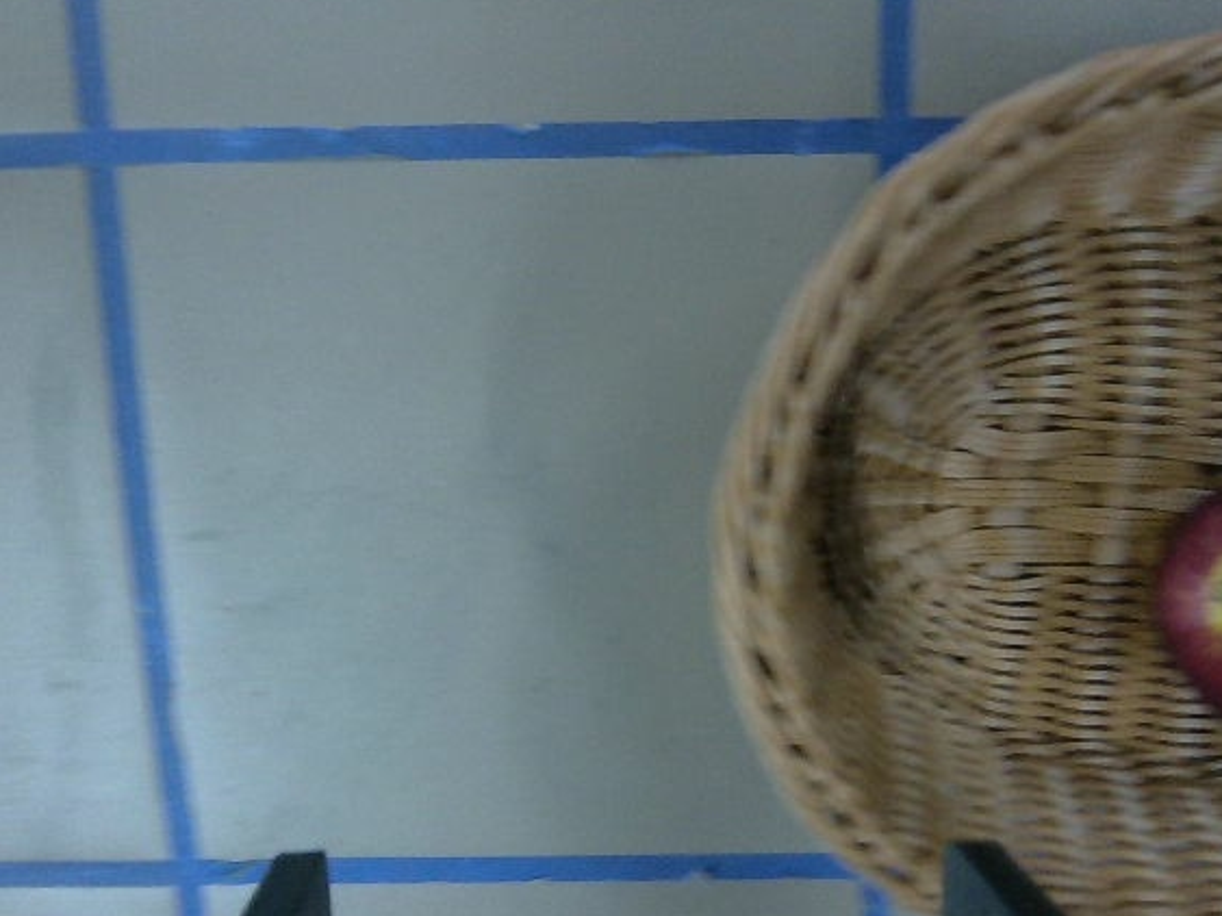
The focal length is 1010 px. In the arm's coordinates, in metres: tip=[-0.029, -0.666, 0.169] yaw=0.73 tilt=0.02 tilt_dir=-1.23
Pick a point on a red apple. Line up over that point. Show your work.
Red apple: pixel (1205, 565)
Spot straight below the gripper: (598, 616)
Gap right in the image ≈ 0.181 m
Gap up in the image ≈ 0.018 m
Image right, in the arm's axes = (cos(yaw), sin(yaw)) = (cos(0.73), sin(0.73)) = (0.745, 0.667)
Image up, in the arm's axes = (-sin(yaw), cos(yaw)) = (-0.667, 0.745)
Move = gap right × image right + gap up × image up = 0.181 × (0.745, 0.667) + 0.018 × (-0.667, 0.745) = (0.123, 0.134) m
Target = tip + move = (-0.029, -0.666) + (0.123, 0.134) = (0.094, -0.532) m
Distance to move = √(0.123² + 0.134²) = 0.182 m
Lined up already (within 0.02 m)? 0.182 ≥ 0.02, so no
